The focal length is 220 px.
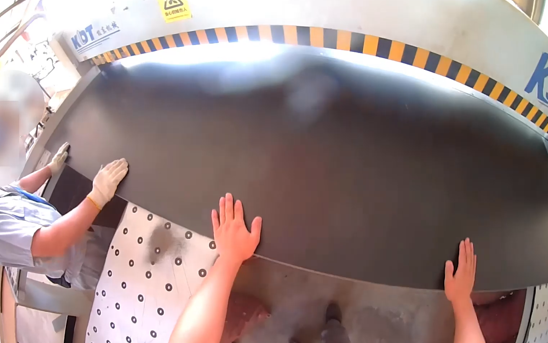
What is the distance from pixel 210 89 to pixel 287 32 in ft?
1.22

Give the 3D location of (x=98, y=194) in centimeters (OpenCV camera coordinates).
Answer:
(-60.9, 8.2, 58.2)

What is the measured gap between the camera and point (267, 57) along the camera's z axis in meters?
0.77

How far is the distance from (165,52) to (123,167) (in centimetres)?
69.0

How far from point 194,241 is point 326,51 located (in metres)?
0.77

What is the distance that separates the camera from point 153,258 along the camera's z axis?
0.51m

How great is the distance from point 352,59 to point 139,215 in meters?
0.89

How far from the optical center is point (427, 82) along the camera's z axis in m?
0.64

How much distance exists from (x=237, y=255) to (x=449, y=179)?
0.78 metres

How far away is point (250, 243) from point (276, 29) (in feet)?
2.46

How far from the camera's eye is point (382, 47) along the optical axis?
0.64 meters

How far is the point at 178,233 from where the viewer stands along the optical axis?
21.28 inches

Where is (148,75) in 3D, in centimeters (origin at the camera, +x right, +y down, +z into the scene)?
(-68.2, -52.3, 98.0)

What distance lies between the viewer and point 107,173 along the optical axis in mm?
602

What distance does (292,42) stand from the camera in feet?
2.45

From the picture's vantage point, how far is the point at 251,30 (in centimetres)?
75.1

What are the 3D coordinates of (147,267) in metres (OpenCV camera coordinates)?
(-0.352, 0.268, 0.500)

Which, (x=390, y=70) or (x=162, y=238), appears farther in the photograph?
(x=390, y=70)

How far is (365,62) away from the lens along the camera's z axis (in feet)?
2.23
